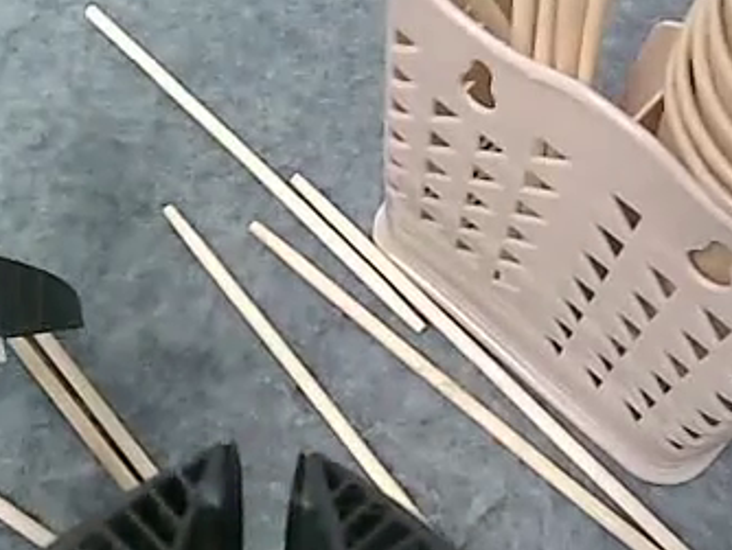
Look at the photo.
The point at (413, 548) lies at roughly 0.109 m from the camera.
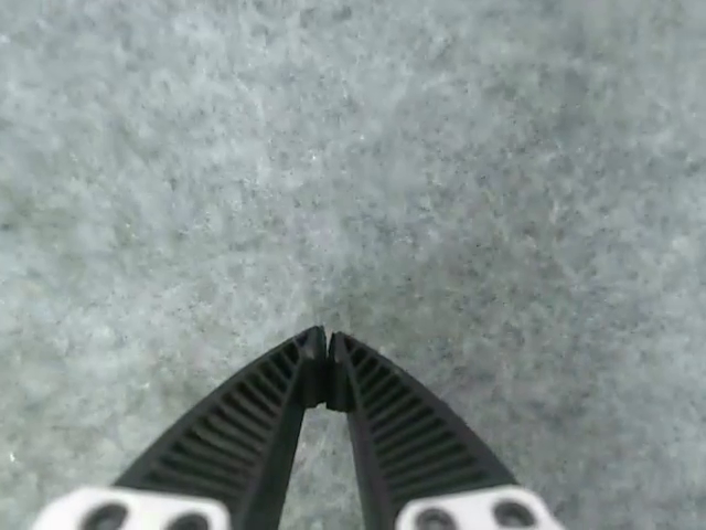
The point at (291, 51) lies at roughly 0.138 m from the camera.
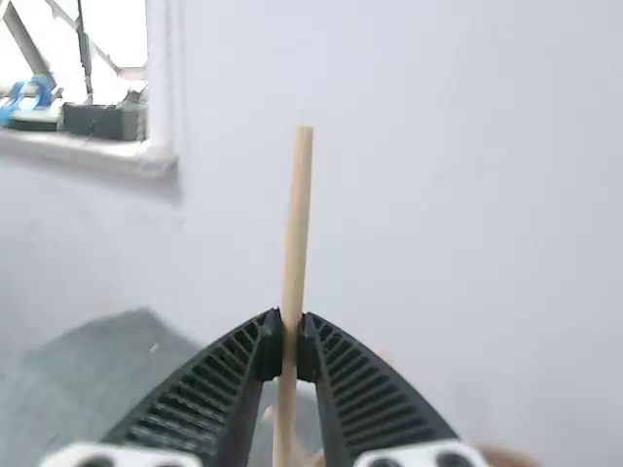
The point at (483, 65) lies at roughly 0.370 m from the camera.
